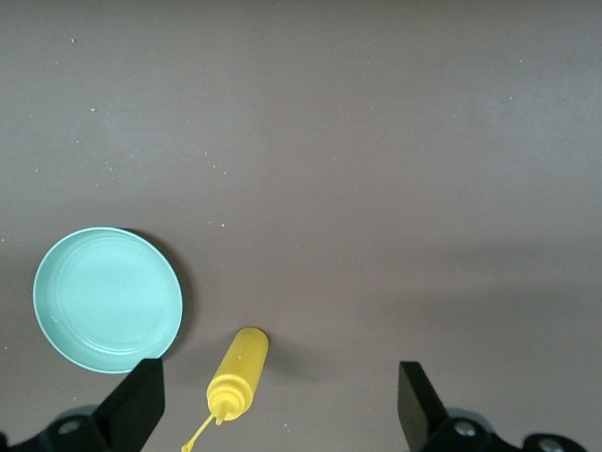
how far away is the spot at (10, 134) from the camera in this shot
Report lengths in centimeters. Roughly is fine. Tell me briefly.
I'd estimate 53 cm.
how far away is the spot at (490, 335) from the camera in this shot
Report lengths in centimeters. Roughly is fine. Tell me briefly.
I'd estimate 53 cm.
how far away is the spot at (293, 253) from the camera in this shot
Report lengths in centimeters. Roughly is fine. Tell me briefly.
I'd estimate 53 cm.
